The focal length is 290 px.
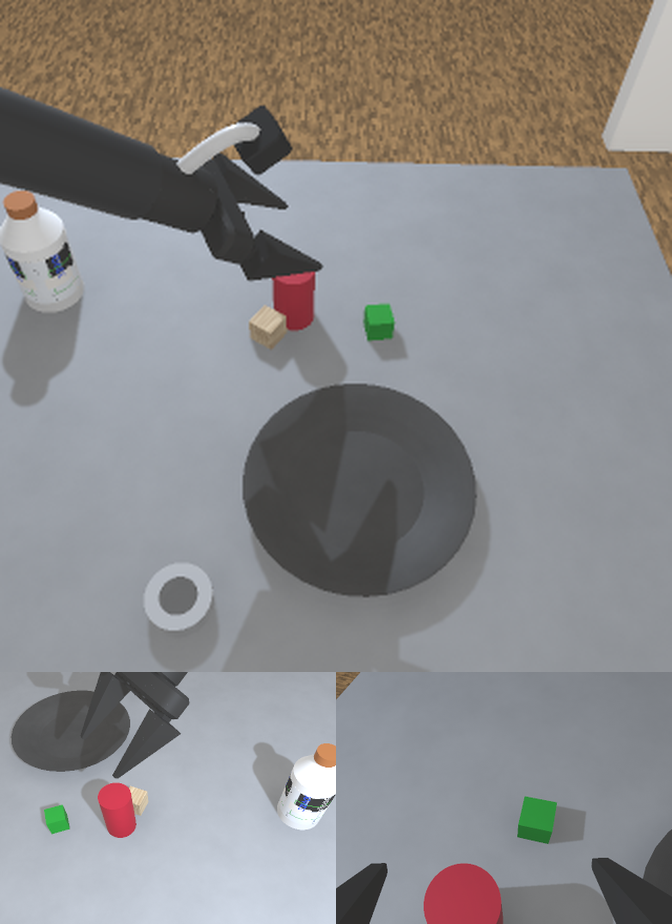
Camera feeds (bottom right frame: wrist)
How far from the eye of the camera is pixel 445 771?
307mm

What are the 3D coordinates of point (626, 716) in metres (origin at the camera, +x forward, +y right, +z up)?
(0.340, 0.136, 0.091)

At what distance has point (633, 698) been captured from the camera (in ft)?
1.16

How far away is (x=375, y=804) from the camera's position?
0.29m

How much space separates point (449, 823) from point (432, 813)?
0.068 feet

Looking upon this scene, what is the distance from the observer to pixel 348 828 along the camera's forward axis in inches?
10.81

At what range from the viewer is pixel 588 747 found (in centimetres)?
31.9

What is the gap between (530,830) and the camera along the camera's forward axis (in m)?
0.25

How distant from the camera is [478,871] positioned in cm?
17.8

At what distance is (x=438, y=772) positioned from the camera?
306mm

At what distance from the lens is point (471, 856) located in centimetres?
26.1

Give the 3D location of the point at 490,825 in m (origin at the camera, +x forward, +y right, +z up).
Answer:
(0.276, -0.014, -0.026)

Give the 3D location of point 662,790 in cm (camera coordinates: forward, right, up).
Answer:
(29.3, 14.8, 0.7)
